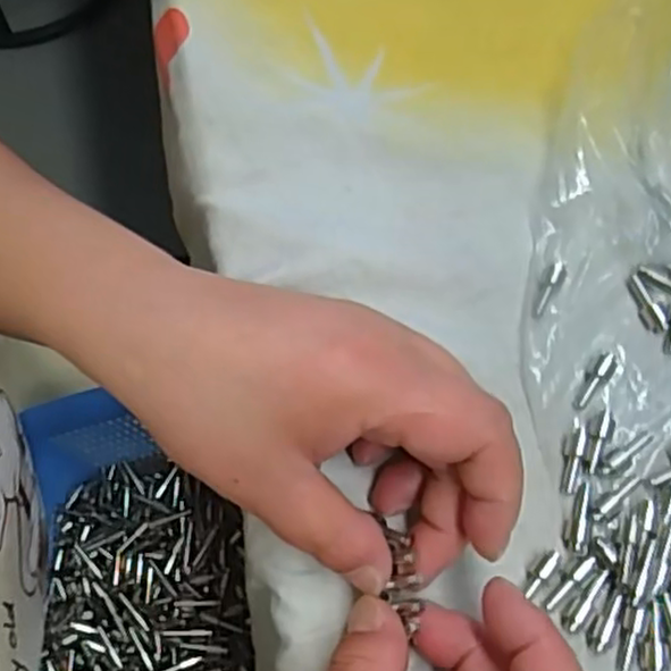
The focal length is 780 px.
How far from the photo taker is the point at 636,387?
279mm

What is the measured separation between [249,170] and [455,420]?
13.7 cm

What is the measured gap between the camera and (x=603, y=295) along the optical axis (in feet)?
0.942

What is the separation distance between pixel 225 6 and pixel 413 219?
124 millimetres

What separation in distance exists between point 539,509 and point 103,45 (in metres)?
1.170

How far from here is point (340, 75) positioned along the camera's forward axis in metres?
0.307

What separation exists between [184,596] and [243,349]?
0.214 m

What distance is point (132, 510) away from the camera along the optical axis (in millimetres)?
414

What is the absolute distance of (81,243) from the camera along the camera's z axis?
0.813ft

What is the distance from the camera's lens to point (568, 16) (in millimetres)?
317

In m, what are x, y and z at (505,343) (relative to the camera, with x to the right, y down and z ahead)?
(0.060, 0.003, 0.280)

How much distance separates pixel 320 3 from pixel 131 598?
291 millimetres

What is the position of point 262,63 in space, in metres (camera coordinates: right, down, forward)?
(-0.029, -0.110, 0.310)

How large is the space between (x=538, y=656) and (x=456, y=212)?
15.6 cm

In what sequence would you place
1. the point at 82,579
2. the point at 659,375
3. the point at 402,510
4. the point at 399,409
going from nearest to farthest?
the point at 399,409
the point at 402,510
the point at 659,375
the point at 82,579

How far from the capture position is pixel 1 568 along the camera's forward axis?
25.5cm

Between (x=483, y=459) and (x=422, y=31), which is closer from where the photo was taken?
(x=483, y=459)

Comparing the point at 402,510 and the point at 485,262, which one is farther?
the point at 485,262

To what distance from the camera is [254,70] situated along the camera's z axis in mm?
308

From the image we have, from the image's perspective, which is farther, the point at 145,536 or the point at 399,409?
the point at 145,536

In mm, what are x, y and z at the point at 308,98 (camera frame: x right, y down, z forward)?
(-11, -93, 303)

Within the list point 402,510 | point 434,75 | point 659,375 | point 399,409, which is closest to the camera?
point 399,409

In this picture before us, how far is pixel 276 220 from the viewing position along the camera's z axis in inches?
11.27
